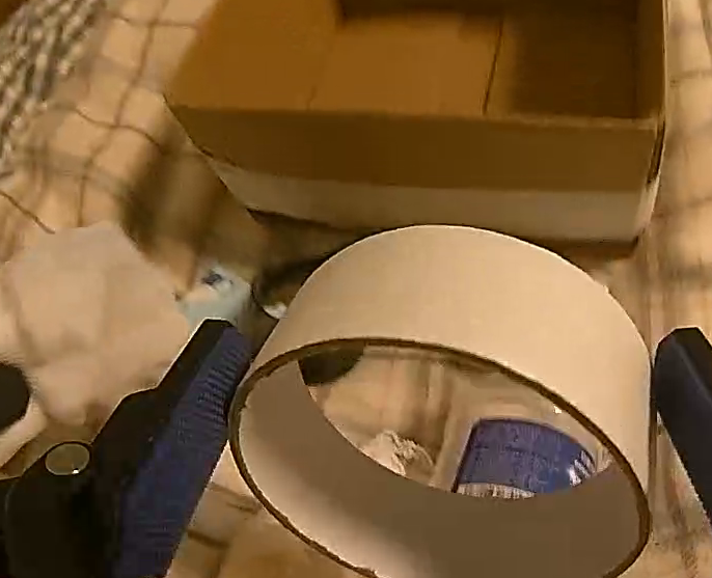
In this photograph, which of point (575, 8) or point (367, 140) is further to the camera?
point (575, 8)

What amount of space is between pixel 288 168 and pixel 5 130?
0.971 feet

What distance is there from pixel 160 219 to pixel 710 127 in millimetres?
320

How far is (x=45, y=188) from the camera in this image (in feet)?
1.267

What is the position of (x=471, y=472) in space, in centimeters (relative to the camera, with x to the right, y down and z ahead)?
(3.7, 6.3, 20.8)

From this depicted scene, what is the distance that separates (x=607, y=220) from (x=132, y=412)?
0.228 meters

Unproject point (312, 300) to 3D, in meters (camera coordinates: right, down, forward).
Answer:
(-0.007, 0.002, 0.109)

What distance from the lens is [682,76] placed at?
323 millimetres

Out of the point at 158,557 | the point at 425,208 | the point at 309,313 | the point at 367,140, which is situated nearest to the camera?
the point at 158,557

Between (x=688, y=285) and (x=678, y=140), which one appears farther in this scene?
(x=678, y=140)

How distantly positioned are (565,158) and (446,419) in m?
0.125

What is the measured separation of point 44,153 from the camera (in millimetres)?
383

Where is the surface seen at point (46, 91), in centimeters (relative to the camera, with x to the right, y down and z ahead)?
(-24.8, -13.9, 44.3)

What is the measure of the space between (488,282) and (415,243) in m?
0.015

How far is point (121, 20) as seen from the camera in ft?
1.401

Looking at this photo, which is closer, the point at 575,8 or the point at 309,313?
the point at 309,313

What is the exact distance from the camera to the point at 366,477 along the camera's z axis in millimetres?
150

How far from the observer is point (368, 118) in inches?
9.36

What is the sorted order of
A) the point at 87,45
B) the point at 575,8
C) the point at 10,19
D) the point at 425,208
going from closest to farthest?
the point at 425,208
the point at 575,8
the point at 87,45
the point at 10,19

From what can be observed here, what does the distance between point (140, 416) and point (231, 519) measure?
199 millimetres

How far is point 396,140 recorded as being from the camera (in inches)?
9.64

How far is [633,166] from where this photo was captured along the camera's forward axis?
0.737ft

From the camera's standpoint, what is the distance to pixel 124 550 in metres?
0.075
